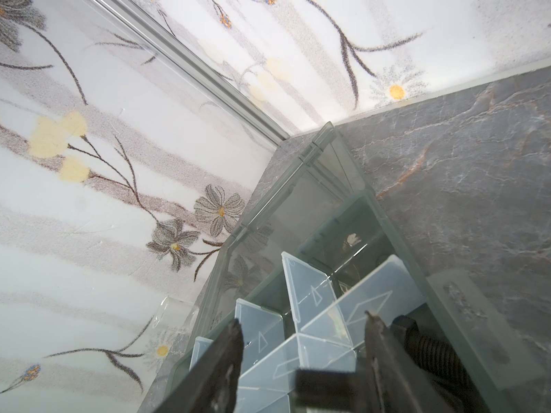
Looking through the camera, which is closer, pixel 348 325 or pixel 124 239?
pixel 348 325

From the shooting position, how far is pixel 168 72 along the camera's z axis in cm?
46.9

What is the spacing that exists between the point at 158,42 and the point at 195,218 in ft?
1.026

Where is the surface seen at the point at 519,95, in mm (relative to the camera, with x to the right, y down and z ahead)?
(175, -75, 145)

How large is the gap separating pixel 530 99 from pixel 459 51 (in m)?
0.088

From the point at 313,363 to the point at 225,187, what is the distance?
17.46 inches

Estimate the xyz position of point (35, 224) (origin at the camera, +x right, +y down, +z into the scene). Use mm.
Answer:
(-380, 26, 426)

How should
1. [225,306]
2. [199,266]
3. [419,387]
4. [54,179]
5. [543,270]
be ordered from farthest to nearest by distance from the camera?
1. [199,266]
2. [54,179]
3. [225,306]
4. [543,270]
5. [419,387]

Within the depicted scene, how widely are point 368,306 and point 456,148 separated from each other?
136mm

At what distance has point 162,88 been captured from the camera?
46.9 cm

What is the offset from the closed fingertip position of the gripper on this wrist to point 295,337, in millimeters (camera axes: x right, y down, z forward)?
(2, 26, 46)

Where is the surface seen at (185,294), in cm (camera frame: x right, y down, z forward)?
(-18.6, 17.2, 52.6)

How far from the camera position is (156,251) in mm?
498

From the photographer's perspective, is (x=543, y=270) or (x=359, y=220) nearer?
(x=543, y=270)

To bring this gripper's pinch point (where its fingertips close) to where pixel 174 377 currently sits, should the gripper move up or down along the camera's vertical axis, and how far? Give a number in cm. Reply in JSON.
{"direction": "down", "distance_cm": 13.4}

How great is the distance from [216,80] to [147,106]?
136 mm

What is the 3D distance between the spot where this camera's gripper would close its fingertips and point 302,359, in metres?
0.046

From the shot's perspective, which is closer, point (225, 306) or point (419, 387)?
point (419, 387)

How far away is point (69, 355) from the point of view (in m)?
0.461

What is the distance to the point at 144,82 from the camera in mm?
458

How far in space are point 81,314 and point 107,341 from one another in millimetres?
66

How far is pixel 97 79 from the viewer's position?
1.421 ft

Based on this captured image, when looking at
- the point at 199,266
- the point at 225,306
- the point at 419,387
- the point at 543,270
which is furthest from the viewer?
the point at 199,266

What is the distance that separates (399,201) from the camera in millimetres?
190

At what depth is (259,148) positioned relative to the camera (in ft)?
1.811

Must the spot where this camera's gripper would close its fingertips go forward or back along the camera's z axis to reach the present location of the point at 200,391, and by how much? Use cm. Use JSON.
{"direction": "back", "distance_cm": 3.1}

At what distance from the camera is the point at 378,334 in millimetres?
79
